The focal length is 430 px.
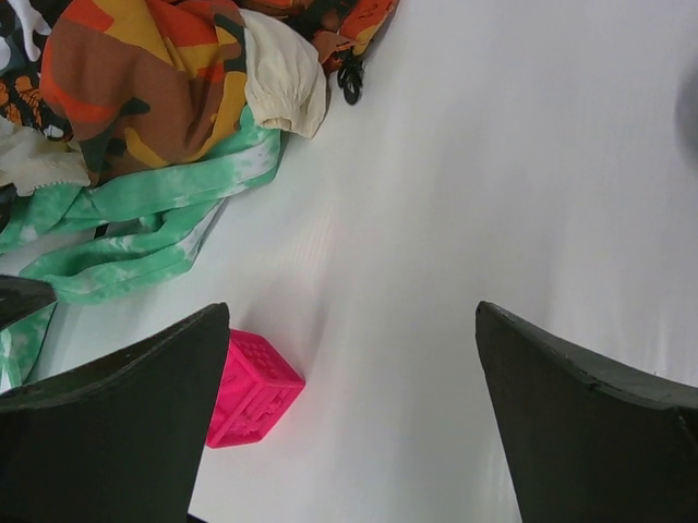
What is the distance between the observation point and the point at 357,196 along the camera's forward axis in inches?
13.01

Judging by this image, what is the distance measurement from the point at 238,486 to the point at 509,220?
0.26 metres

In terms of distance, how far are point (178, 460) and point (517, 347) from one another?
0.303ft

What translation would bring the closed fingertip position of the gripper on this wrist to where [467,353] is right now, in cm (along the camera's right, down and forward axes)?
(7.5, 4.0, 11.7)

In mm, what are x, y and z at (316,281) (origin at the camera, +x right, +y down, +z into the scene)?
(-24, 14, 322)

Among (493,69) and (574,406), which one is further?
(493,69)

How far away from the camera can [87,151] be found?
0.30 m

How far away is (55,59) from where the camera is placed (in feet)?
0.85

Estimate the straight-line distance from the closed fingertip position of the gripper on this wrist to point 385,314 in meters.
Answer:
0.15

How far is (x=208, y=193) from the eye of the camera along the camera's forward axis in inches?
13.68

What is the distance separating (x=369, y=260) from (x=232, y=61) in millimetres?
179

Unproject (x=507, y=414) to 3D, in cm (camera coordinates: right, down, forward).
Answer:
(4.5, 4.3, 11.9)

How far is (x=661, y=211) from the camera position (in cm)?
24.9

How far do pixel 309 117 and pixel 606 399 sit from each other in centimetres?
32.5

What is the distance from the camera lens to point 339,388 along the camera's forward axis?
29.1 centimetres

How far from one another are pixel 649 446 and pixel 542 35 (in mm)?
332

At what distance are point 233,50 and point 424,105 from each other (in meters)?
0.15

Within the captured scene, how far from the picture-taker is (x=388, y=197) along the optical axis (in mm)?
320

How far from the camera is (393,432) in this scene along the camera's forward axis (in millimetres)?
270

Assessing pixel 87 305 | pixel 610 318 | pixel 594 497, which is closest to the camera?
pixel 594 497

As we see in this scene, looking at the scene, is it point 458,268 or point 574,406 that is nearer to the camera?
point 574,406

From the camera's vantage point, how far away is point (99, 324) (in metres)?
0.40

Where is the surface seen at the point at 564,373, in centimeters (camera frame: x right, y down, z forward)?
(4.4, 2.3, 8.6)

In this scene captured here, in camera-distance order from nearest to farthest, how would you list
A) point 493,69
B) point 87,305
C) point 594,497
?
1. point 594,497
2. point 493,69
3. point 87,305

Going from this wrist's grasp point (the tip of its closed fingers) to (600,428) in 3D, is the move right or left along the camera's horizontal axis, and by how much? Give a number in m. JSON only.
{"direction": "right", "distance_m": 0.045}

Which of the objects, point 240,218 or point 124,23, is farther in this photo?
point 240,218

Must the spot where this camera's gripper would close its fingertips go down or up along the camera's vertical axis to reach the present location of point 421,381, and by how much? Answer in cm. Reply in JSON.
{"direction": "down", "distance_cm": 5.9}
